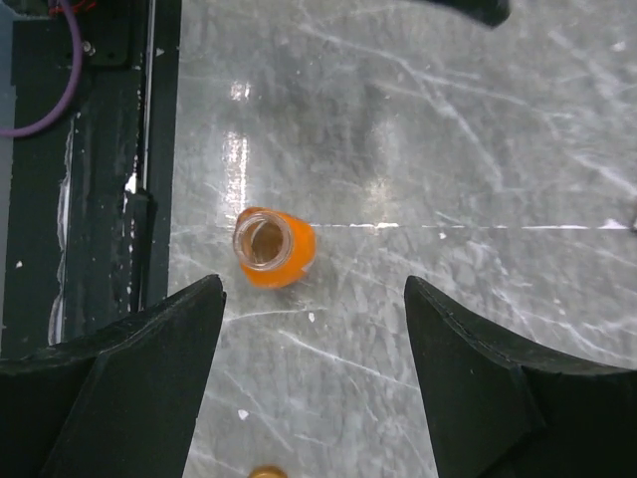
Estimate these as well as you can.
Measured from the fingertips, the orange bottle at pixel (275, 244) is 4.9in away.
